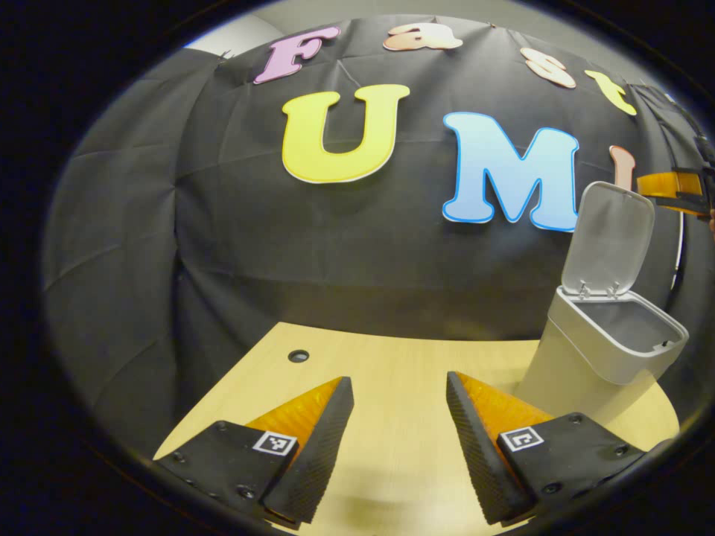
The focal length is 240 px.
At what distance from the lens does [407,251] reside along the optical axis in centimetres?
54.7

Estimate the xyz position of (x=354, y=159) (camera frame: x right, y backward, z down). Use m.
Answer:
(-0.015, -0.501, -0.284)

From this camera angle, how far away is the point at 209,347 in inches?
31.94

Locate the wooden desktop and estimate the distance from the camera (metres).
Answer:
[395,387], 0.458 metres

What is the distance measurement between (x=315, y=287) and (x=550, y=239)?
2.028 ft

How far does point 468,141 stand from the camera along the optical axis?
422 millimetres

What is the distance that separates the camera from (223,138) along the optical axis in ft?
1.887

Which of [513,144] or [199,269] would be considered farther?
[199,269]

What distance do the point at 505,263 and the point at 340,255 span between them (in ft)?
1.330

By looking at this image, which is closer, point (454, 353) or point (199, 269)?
point (454, 353)

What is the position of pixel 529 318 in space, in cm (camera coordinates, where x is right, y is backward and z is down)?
(45.3, -49.9, 15.3)

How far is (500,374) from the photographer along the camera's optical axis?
44.2 cm

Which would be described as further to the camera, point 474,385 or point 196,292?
point 196,292

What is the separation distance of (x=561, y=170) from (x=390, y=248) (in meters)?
0.484

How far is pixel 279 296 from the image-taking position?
2.255 feet

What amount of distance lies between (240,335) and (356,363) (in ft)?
1.639

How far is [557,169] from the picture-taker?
1.187 feet

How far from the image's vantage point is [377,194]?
1.719ft
